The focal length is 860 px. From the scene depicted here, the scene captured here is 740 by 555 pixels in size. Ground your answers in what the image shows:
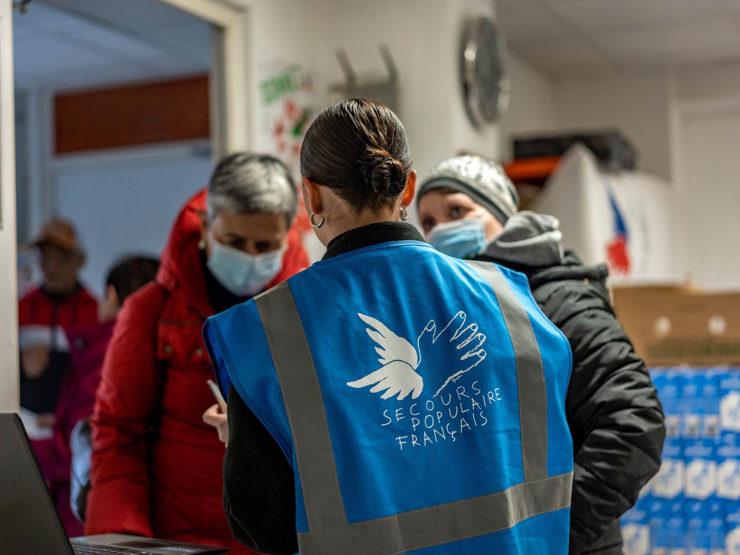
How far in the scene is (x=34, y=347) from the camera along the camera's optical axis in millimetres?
3259

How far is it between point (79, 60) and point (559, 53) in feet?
10.1

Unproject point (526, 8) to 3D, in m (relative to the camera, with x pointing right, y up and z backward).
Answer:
(0.85, 1.45, -4.67)

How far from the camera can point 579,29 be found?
5093mm

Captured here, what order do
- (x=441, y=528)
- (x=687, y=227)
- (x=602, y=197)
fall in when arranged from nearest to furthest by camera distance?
(x=441, y=528), (x=602, y=197), (x=687, y=227)

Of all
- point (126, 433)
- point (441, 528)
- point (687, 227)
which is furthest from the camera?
point (687, 227)

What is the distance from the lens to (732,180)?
6093mm

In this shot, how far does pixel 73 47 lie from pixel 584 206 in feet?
10.1

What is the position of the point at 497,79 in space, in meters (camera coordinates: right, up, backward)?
(0.63, 0.97, -4.24)

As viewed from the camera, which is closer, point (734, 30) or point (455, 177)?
point (455, 177)

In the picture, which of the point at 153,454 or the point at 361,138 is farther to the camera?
the point at 153,454

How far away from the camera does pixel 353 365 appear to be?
1091 millimetres

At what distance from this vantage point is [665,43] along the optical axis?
5419 mm

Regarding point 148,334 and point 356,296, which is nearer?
point 356,296

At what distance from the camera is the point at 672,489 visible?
8.48ft

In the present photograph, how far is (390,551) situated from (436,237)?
88 centimetres

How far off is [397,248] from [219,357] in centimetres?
28

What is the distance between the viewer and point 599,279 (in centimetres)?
173

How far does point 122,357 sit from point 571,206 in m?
3.15

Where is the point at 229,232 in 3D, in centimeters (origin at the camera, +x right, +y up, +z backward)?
(-31, 10, -187)

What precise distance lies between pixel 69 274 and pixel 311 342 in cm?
310

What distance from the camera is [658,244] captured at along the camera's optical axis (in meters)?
5.58

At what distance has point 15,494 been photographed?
1.31m
